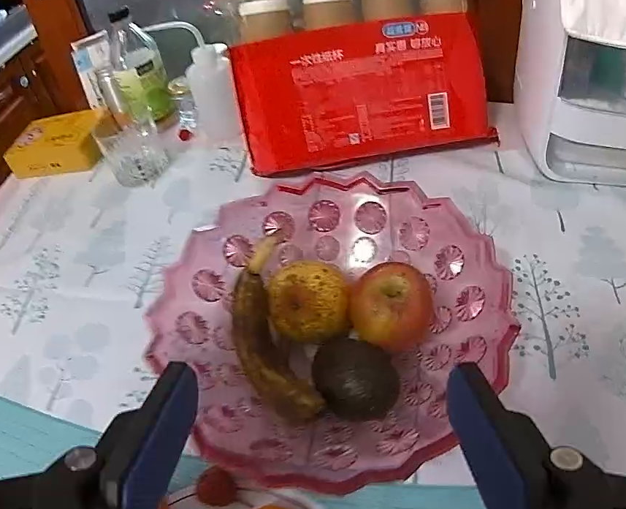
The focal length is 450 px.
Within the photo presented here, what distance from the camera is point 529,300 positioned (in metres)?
0.371

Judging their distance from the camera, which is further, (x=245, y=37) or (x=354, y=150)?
(x=354, y=150)

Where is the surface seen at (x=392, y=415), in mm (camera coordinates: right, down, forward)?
(56, 115, 301)

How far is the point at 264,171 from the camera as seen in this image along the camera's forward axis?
19.72 inches

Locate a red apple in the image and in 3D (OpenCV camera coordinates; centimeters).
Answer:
(390, 307), at (5.5, 3.8, 31.1)

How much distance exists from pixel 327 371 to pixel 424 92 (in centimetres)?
32.1

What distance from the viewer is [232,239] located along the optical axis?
39.5 centimetres

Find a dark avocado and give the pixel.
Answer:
(357, 380)

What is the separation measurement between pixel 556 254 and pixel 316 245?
23.9 centimetres

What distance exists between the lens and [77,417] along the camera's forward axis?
13.81 inches

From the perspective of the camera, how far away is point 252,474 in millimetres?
244

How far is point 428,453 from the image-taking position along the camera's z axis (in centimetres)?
24.1

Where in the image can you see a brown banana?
(266, 362)

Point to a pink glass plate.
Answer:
[449,262]

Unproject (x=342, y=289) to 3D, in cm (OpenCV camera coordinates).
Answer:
(2.2, 2.7, 34.3)

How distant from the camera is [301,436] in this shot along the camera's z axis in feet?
0.972

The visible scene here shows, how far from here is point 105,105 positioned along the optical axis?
660 mm

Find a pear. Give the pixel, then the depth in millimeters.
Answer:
(310, 300), 338 millimeters

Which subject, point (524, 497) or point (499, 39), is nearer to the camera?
point (524, 497)

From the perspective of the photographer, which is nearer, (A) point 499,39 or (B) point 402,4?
(B) point 402,4

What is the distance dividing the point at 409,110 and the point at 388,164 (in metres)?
0.073

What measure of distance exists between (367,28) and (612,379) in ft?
1.347
